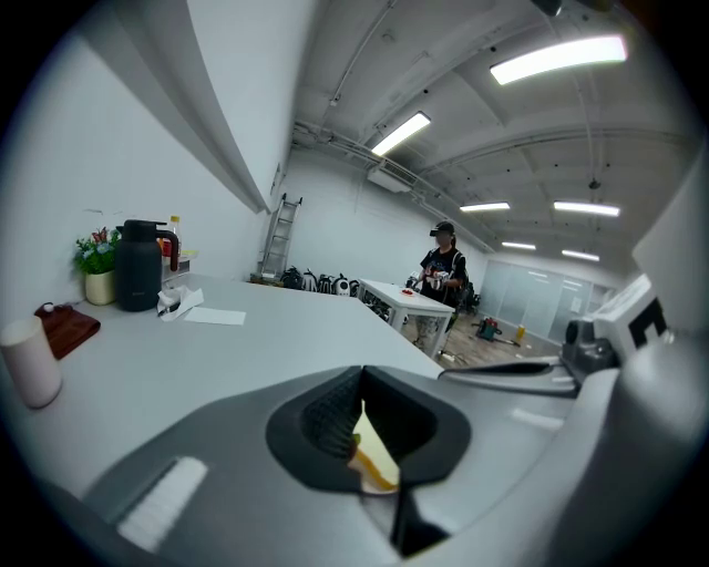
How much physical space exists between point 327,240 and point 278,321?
3178 millimetres

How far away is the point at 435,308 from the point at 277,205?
10.364 feet

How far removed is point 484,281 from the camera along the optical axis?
5417mm

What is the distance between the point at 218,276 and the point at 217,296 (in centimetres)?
106.3

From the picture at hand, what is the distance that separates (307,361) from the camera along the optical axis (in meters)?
0.316

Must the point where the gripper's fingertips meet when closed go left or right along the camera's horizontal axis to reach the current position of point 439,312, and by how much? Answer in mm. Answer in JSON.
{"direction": "right", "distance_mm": 626}

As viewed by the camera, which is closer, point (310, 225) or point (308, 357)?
point (308, 357)

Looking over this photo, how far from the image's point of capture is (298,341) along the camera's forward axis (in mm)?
376

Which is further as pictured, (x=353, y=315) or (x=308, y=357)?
(x=353, y=315)

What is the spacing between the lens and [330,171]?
122.53 inches

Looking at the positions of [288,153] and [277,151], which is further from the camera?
[288,153]

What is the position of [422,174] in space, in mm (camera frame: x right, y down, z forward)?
(1512, -2539, 3337)

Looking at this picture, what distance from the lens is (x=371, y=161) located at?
291.8 centimetres

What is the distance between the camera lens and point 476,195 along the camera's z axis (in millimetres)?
3707

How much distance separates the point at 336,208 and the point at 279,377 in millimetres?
3570

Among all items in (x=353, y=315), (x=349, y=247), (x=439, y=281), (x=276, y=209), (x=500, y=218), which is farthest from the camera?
(x=500, y=218)

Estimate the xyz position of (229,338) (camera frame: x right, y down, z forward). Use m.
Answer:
(-0.272, 0.117, 0.299)

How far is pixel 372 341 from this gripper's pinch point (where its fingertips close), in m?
0.385

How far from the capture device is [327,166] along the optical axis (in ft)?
10.060

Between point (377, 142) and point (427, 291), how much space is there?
2.845 meters

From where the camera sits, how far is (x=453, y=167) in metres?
2.986

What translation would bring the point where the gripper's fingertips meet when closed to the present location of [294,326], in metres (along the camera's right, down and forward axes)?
(-0.183, 0.065, 0.333)

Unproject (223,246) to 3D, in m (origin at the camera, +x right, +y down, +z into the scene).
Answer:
(-1.161, -0.325, 1.211)

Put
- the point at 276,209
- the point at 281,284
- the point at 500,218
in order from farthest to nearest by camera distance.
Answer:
the point at 500,218
the point at 276,209
the point at 281,284

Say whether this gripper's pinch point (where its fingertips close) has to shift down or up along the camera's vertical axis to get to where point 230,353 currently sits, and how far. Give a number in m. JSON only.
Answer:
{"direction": "down", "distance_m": 0.078}

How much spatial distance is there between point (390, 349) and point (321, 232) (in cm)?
325.3

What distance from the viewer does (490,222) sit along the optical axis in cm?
473.7
